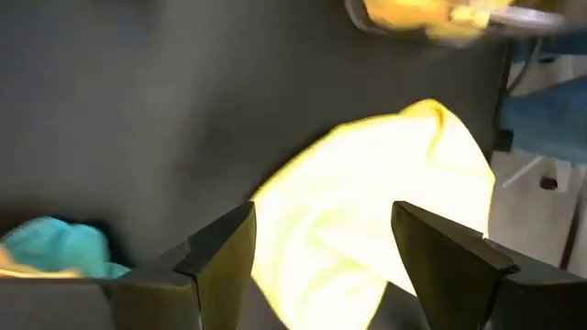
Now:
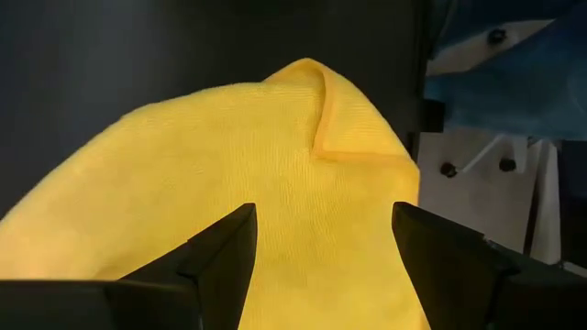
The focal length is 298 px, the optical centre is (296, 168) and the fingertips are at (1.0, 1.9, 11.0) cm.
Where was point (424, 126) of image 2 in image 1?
[496, 147]
